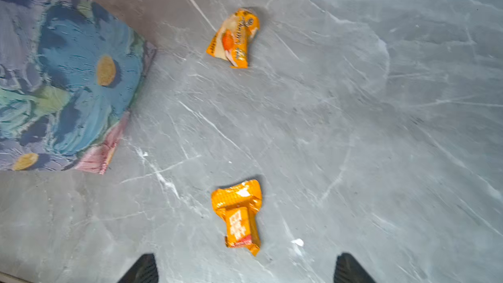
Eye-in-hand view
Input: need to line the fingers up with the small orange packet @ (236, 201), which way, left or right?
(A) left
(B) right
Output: (A)
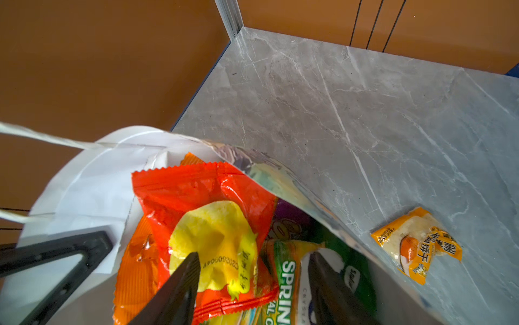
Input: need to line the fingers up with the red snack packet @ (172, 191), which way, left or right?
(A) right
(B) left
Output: (B)
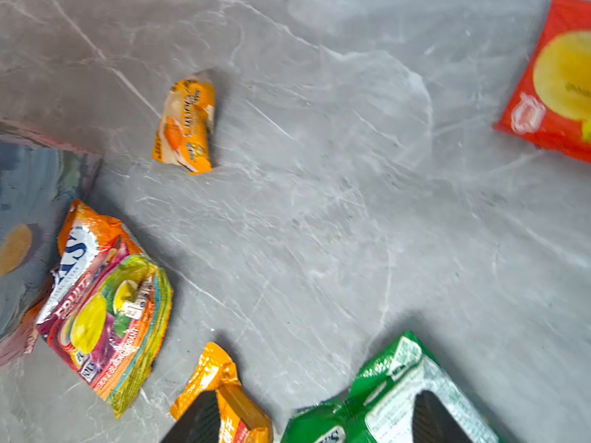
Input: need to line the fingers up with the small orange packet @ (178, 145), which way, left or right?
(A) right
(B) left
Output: (B)
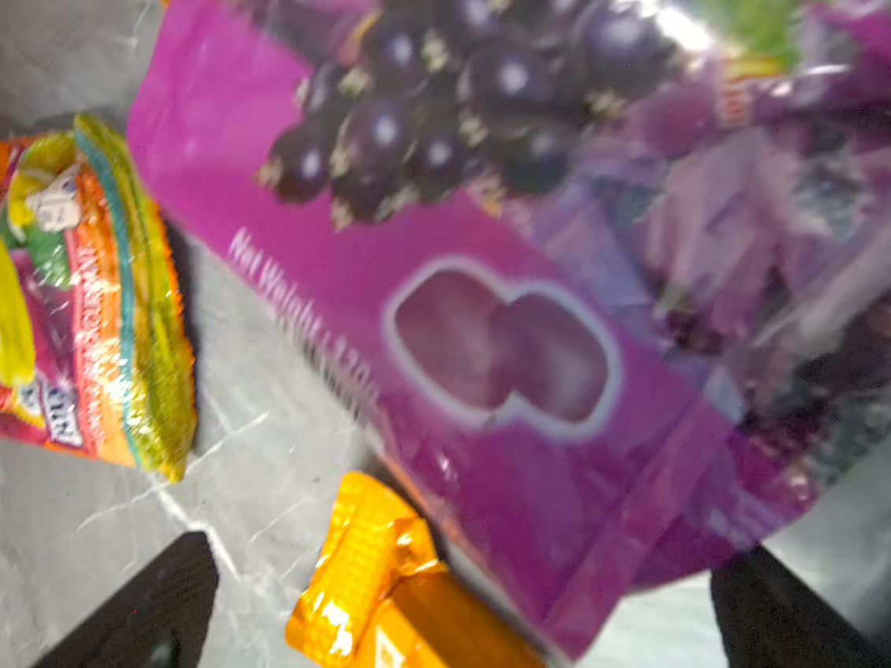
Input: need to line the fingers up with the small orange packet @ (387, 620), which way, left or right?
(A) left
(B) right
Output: (A)
